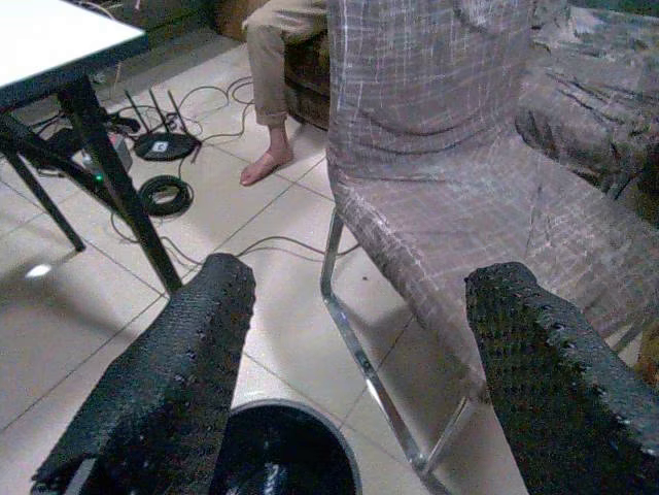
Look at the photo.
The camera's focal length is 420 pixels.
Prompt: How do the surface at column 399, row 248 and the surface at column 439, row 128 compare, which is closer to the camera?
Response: The nearer one is the surface at column 399, row 248.

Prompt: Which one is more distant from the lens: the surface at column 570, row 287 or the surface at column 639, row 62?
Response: Farther: the surface at column 639, row 62

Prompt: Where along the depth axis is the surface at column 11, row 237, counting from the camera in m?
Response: Somewhere near 1.149m.

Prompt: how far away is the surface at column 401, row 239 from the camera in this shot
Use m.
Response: Approximately 0.582m.

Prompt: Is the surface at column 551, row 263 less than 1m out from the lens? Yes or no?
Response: Yes

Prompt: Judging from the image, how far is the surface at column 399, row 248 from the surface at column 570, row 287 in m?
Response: About 0.218m, straight-line.

